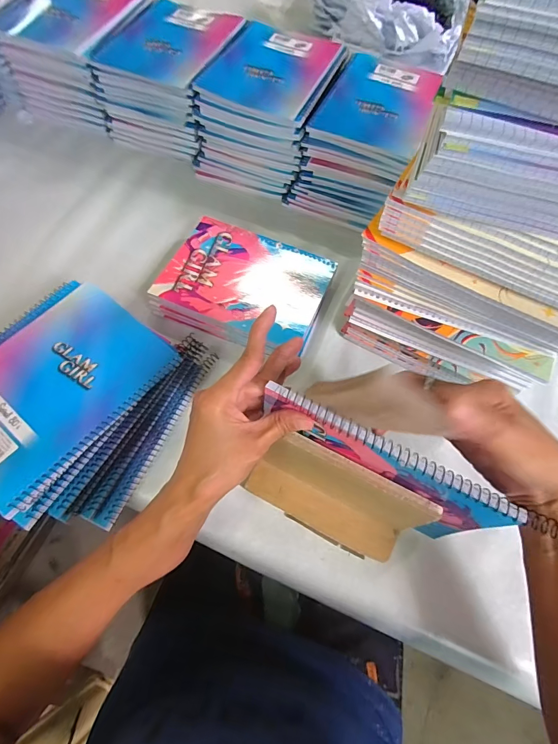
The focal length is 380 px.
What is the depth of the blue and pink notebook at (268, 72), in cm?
52.8
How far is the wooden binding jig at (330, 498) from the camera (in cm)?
34.5
